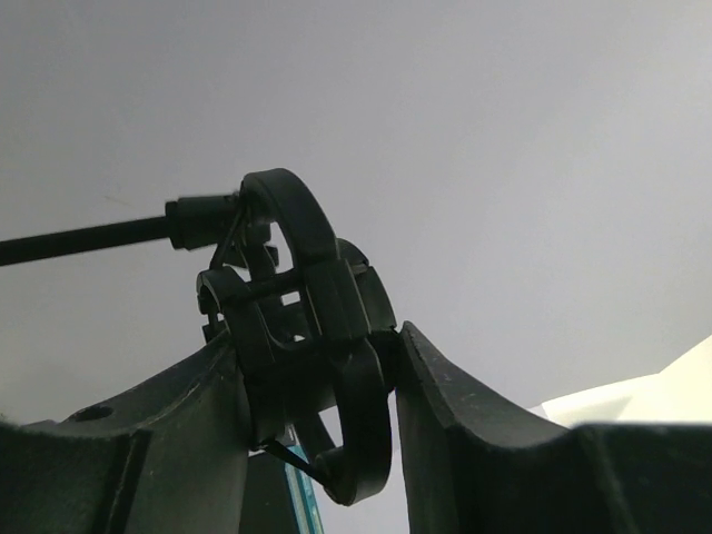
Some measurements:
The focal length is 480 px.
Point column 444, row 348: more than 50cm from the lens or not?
yep
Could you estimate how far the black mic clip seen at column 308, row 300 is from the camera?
I'd estimate 11.9cm.
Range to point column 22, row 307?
40.1cm from the camera.
